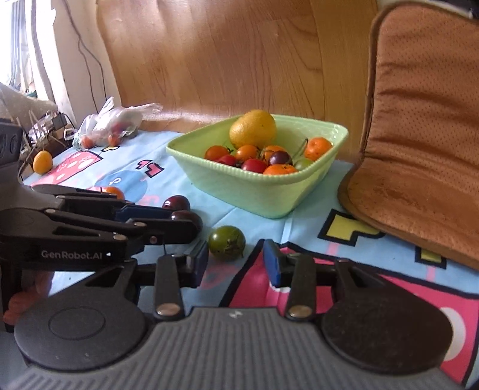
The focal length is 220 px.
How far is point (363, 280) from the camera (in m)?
0.07
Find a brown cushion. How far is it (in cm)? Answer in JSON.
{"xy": [419, 149], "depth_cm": 21.1}
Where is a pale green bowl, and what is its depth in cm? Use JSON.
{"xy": [254, 195], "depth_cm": 18.2}
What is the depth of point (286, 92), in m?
0.32
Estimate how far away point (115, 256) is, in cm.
10.0
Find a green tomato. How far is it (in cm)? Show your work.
Pixel: (227, 242)
Opposite edges: (223, 225), (230, 260)
Size in pixels = sqrt((230 - 223)^2 + (260 - 225)^2) = 36 px
Real size ≈ 2.7 cm
Distance = focal length * real size / size in pixels = 220 * 2.7 / 36 = 16.5 cm
